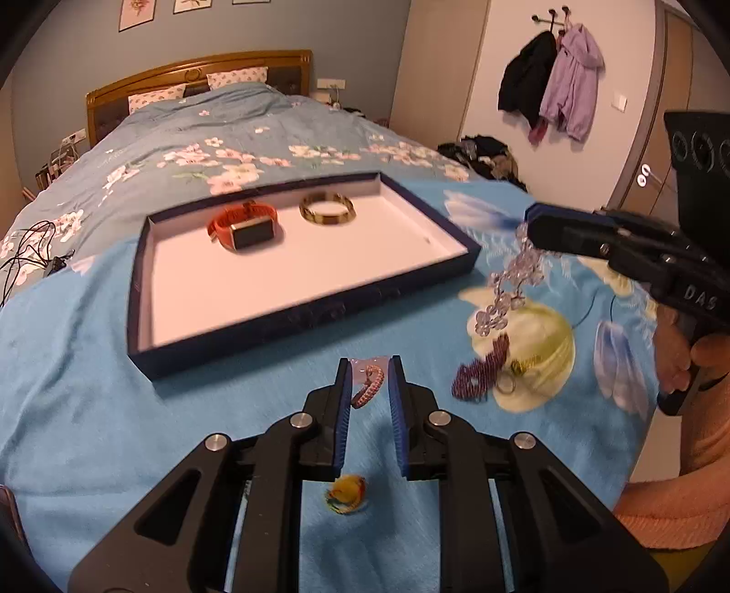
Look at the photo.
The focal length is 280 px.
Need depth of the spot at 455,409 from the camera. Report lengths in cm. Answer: Roughly 16.5 cm from the viewpoint.
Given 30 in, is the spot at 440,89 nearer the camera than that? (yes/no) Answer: No
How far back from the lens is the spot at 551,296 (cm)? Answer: It's about 26.4 cm away.
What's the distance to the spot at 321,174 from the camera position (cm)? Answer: 56.5 cm from the camera.
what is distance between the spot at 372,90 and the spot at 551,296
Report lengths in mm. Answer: Looks like 2597 mm.
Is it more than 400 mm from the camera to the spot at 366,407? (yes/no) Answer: No
